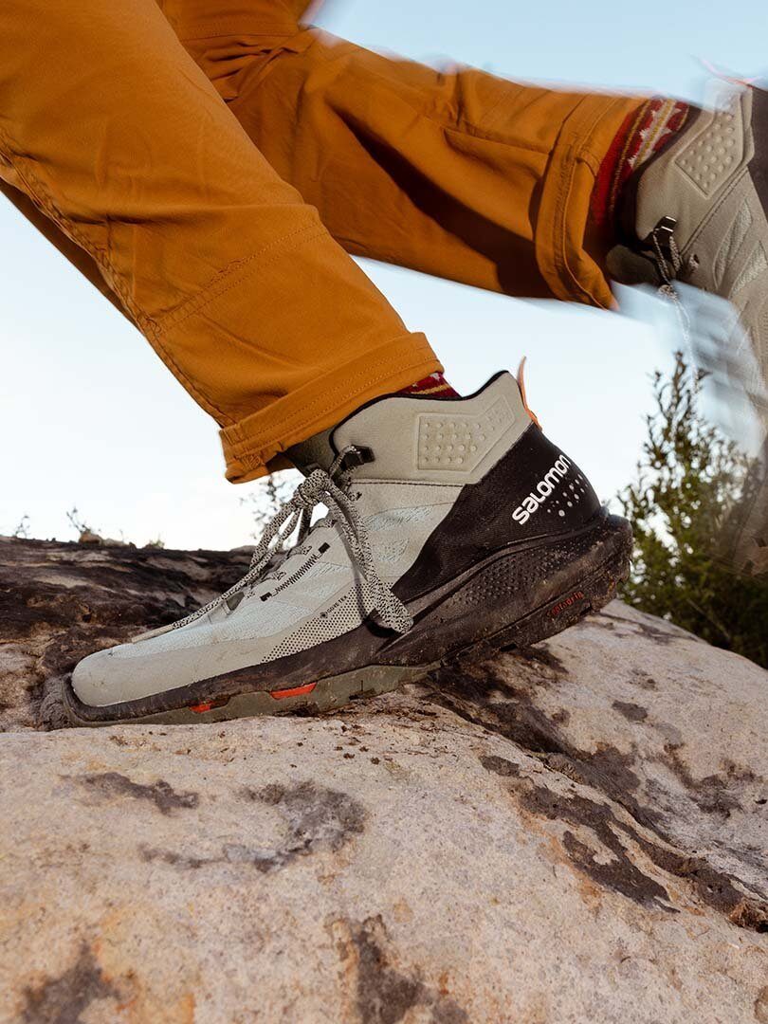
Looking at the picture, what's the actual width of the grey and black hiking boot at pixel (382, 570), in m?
Somewhere near 0.129m.

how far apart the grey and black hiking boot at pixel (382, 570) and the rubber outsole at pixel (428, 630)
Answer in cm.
Around 3.8cm.

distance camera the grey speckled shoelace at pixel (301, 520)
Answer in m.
Estimated at 0.764m.

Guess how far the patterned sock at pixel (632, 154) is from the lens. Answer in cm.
Estimated at 74.0cm.

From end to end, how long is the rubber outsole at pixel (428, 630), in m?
Around 0.290m, longest side.

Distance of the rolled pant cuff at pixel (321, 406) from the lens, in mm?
Looks like 691mm.

